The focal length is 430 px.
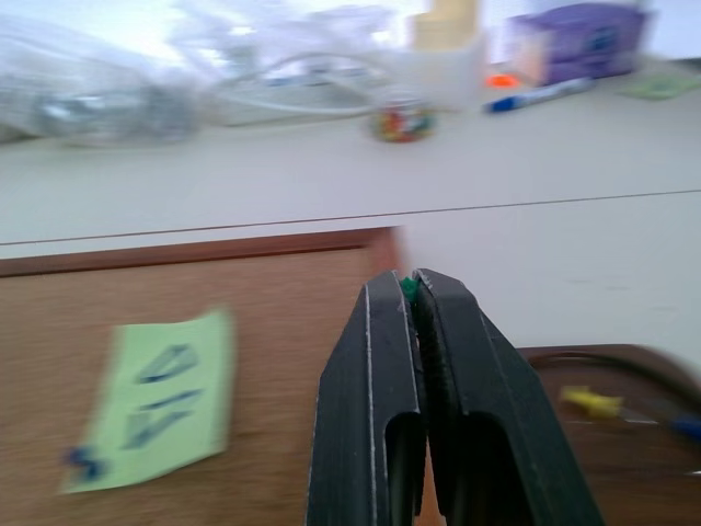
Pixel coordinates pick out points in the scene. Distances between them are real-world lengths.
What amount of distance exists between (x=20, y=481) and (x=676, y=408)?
22.8 centimetres

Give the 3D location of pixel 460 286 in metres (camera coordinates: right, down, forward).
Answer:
(0.022, 0.004, 0.083)

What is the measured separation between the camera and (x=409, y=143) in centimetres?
38.1

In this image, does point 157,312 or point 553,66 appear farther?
point 553,66

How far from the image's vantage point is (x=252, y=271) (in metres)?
0.235

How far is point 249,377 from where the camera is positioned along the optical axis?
175mm

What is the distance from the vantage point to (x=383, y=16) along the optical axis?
0.451 metres

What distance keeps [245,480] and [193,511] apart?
0.058ft

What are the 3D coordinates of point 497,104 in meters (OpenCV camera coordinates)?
(0.156, -0.162, 0.438)

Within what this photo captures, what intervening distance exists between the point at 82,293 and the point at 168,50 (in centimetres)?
31.5

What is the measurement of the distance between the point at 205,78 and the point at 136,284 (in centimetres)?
29.3

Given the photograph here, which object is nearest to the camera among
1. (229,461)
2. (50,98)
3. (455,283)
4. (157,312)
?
(455,283)

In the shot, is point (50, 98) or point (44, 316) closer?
point (44, 316)

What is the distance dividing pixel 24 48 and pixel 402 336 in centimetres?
59.8

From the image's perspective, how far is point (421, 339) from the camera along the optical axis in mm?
78

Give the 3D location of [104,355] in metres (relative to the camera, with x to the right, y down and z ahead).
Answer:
(-0.106, 0.041, 0.190)

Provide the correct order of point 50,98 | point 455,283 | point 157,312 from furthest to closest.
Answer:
1. point 50,98
2. point 157,312
3. point 455,283

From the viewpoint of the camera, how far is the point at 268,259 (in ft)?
0.797

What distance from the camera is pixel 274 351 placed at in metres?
0.186

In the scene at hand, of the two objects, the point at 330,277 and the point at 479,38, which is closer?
the point at 330,277

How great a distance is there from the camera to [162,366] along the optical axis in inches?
7.13

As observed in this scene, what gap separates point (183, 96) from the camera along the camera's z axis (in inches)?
17.61

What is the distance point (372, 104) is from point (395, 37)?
84 millimetres
